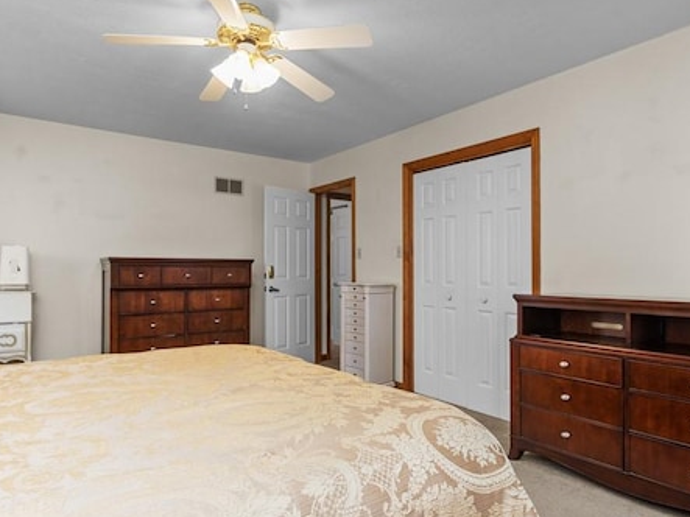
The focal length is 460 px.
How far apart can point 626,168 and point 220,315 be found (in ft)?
11.5

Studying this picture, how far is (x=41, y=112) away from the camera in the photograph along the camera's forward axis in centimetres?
390

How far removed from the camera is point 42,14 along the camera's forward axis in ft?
8.03

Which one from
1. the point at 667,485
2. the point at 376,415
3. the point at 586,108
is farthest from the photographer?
the point at 586,108

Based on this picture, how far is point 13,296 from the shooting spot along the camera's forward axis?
3.61 m

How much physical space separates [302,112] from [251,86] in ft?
5.26

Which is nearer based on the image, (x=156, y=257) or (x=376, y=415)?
(x=376, y=415)

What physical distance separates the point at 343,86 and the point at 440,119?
1.11 m

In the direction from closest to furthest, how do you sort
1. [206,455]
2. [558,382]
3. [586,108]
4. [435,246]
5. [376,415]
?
[206,455] → [376,415] → [558,382] → [586,108] → [435,246]

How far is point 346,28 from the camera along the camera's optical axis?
2.02 m

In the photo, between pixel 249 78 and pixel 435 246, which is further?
pixel 435 246

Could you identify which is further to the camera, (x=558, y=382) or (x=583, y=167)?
(x=583, y=167)

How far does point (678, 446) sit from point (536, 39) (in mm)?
2308

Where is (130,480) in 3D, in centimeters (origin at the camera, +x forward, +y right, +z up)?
(84, -41, -43)

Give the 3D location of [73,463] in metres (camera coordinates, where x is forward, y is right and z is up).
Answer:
(0.92, -0.57, -0.43)

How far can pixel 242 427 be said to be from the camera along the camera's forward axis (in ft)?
3.71

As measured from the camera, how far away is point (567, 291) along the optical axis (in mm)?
3177

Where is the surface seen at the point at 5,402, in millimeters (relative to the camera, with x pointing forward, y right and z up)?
(1365, -1049, -446)

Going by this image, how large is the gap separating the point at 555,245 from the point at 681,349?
1.08 meters

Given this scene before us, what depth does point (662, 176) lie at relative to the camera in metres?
2.76

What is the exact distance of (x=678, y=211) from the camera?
2.68 m

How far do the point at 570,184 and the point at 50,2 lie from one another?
3.24 meters

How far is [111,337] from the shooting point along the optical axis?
383 cm
